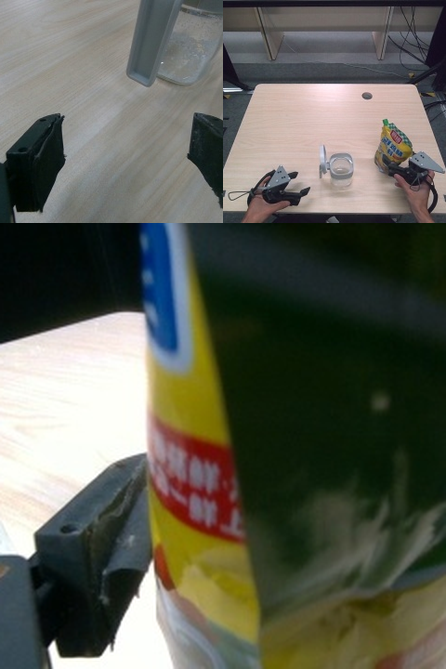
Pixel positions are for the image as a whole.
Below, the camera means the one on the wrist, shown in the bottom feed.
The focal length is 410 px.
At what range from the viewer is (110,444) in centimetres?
32.4

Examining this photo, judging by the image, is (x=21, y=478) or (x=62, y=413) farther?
(x=62, y=413)

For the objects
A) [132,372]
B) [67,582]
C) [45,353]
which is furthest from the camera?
[45,353]

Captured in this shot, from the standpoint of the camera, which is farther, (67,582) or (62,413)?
(62,413)

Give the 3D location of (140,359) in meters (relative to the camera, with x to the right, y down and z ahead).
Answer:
(-0.098, -0.105, 0.510)

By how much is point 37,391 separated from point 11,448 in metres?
0.13

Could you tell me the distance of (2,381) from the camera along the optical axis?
20.10 inches

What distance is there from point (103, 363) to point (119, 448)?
0.23 m

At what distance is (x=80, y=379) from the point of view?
0.47m

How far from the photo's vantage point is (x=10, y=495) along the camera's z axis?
28.5cm

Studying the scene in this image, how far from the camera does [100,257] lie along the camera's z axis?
3.126 ft

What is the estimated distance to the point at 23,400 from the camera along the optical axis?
44.4 cm

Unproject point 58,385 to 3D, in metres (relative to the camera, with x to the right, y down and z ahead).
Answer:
(-0.176, -0.066, 0.467)

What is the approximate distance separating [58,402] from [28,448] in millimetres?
95

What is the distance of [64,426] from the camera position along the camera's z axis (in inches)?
14.52

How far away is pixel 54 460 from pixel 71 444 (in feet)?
0.07

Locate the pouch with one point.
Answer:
[332, 454]

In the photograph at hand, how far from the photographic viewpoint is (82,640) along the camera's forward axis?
0.07m
